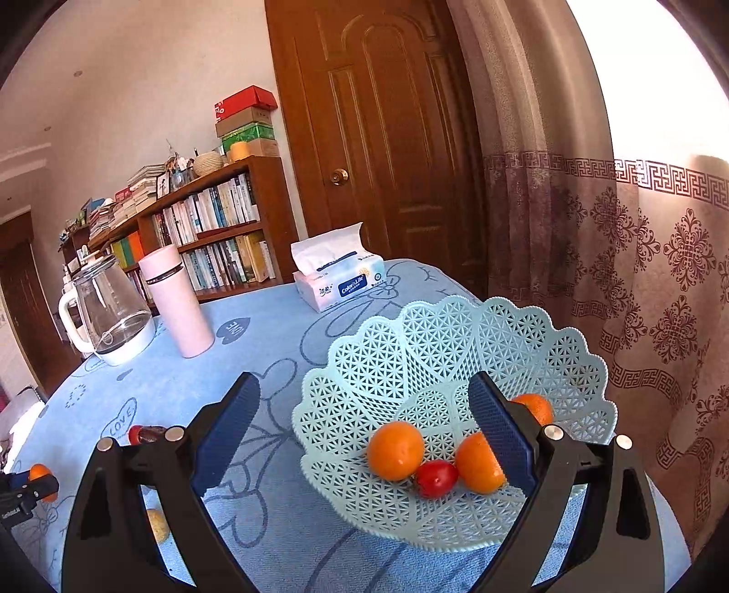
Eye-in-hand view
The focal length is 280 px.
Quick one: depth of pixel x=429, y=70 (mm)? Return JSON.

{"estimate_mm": 853}

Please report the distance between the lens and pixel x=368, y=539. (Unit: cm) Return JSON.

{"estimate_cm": 12.4}

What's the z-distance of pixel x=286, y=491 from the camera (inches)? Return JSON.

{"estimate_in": 6.5}

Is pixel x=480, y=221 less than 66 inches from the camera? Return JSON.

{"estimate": true}

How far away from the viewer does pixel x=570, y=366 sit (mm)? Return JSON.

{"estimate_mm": 166}

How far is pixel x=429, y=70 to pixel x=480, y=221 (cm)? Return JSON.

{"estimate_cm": 69.9}

